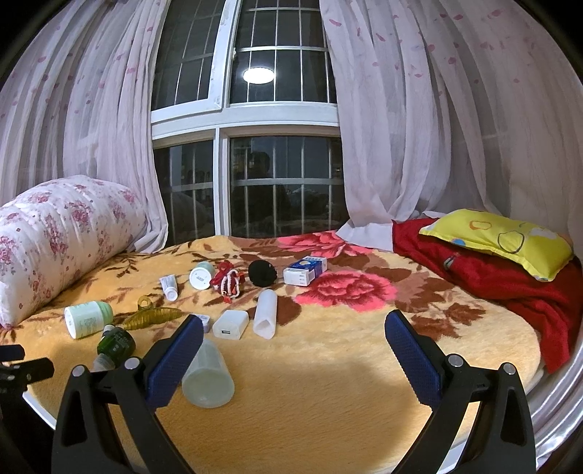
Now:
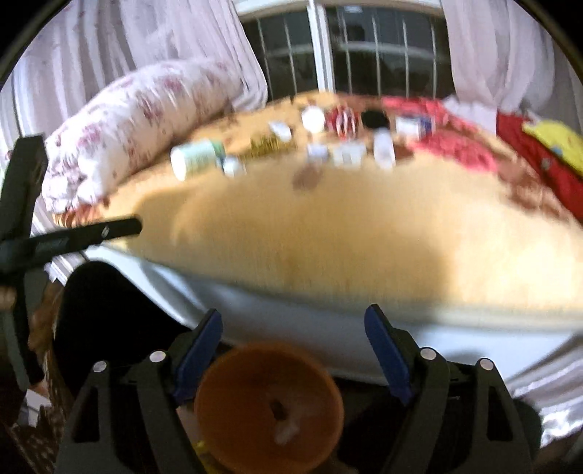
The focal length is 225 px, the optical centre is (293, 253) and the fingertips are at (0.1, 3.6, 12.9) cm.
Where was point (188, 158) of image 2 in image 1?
[77, 320]
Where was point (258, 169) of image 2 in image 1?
[139, 344]
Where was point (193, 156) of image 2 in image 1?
[82, 319]
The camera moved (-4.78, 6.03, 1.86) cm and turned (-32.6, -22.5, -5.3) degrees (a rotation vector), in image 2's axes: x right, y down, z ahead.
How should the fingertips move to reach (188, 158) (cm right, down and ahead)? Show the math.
Match in image 1: (77, 320)
Lens distortion: too large to triangulate
Depth ≈ 26.7 cm
Right of the camera ≈ -14.5 cm
Down from the camera ≈ -13.1 cm
Offset = (right, down, depth) - fingertips = (-14.5, -13.1, 26.7) - (0.1, 3.6, 12.9) = (-14.6, -16.7, 13.8) cm
Between the fingers? no
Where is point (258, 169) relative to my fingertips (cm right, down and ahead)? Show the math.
Match in image 1: (139, 344)
Lens distortion: too large to triangulate
Depth ≈ 26.2 cm
Right of the camera ≈ -4.4 cm
Down from the camera ≈ -10.3 cm
Offset = (right, down, depth) - fingertips = (-4.4, -10.3, 26.2) - (0.1, 3.6, 12.9) = (-4.5, -13.9, 13.3) cm
Between the fingers? no
